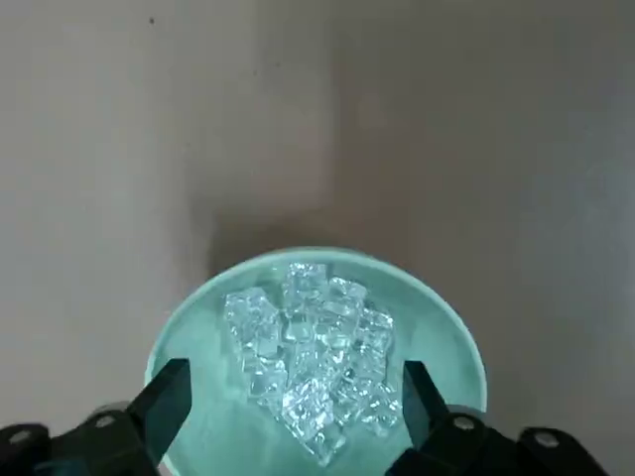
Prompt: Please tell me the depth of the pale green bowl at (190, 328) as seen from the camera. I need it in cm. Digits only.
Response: 16.4

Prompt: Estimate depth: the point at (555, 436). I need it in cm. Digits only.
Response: 9.0

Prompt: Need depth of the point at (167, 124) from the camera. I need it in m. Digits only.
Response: 0.172

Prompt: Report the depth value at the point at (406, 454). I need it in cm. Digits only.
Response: 7.9

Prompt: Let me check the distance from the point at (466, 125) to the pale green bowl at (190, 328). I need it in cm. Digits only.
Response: 15.1

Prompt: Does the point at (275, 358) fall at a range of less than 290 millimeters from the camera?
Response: Yes

